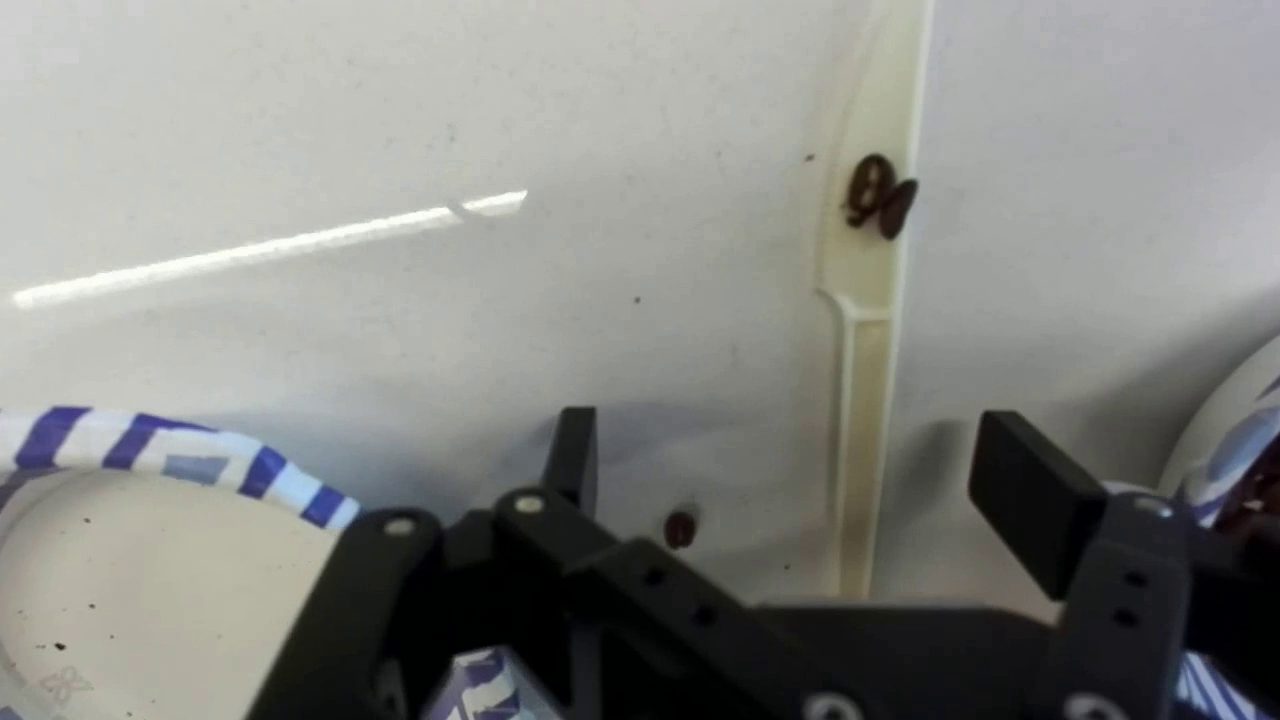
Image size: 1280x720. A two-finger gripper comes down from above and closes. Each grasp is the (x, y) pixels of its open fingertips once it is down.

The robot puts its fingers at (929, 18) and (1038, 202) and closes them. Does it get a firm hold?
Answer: No

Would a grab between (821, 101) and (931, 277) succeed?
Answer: Yes

